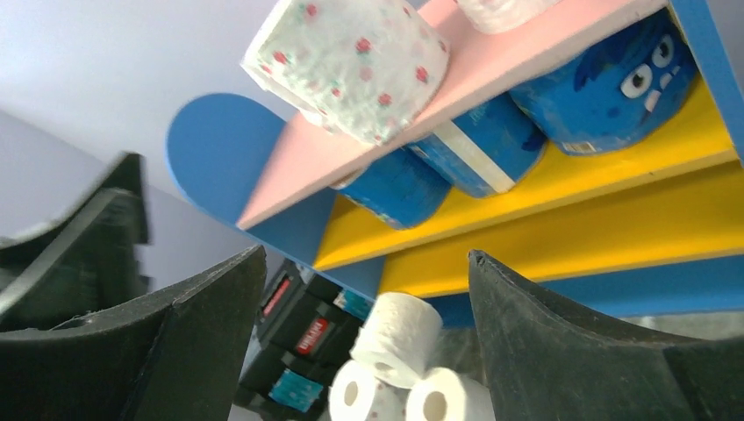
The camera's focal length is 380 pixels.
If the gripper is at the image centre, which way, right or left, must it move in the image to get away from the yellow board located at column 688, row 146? left
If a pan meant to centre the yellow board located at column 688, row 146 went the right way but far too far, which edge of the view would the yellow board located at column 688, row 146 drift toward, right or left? left
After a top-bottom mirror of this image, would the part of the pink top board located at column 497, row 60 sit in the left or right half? right
